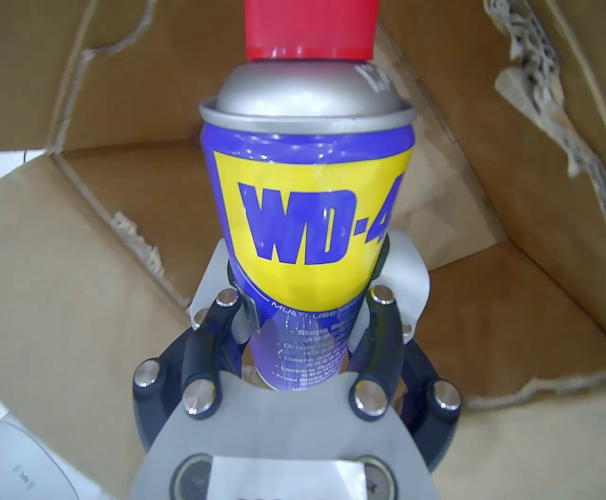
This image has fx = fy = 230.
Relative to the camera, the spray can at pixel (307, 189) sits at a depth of 2.2 in.
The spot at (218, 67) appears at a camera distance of 7.9 in.
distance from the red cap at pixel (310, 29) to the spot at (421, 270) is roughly 3.5 in
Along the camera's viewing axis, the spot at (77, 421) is 5.2 in out.
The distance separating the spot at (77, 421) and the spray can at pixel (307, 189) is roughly 8.2 in.
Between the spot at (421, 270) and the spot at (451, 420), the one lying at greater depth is the spot at (421, 270).
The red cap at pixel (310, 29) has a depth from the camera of 1.9 in.
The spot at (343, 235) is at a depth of 2.6 in.
